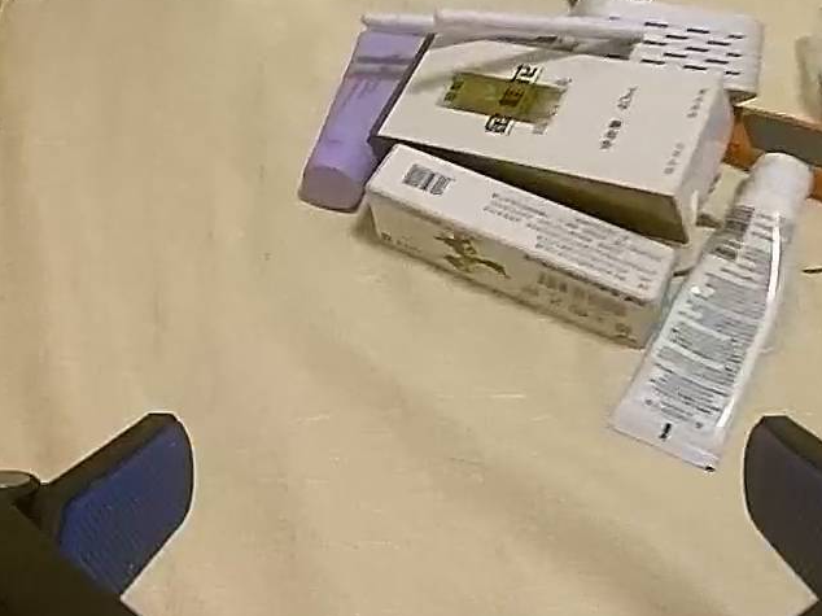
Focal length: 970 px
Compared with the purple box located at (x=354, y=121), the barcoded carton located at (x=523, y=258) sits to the right in the photo.
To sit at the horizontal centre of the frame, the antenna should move left.
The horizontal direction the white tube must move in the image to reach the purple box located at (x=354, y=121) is left.
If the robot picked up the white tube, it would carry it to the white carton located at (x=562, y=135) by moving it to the left in the frame.
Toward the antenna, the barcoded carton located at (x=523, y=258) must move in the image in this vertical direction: up.
